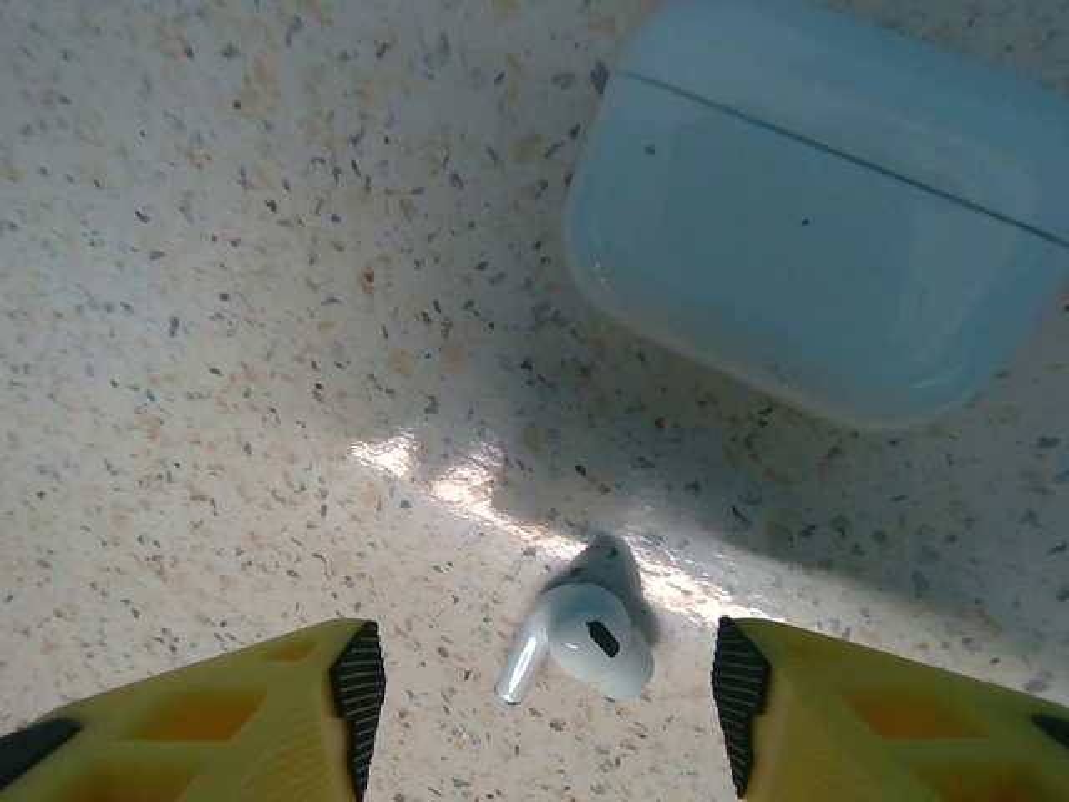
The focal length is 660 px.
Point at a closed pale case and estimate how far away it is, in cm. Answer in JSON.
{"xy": [819, 218], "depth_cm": 7.5}
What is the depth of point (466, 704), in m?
0.134
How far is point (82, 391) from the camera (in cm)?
14.5
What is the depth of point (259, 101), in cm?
11.5
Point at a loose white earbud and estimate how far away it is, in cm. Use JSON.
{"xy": [577, 644], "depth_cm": 10.7}
